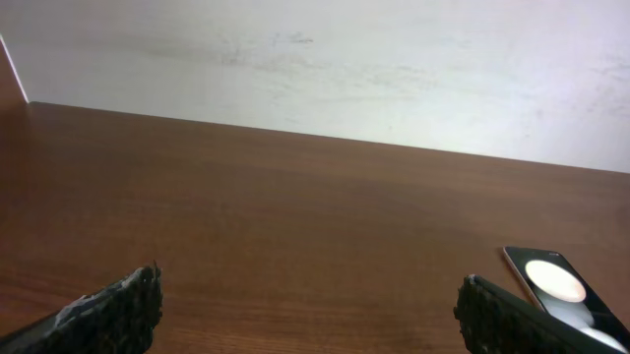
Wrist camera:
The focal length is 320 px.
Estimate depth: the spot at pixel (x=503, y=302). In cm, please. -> I'd say 7.8 cm.
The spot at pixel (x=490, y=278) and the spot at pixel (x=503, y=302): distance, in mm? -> About 313 mm apart.
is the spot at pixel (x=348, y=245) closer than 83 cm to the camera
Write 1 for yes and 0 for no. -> 1
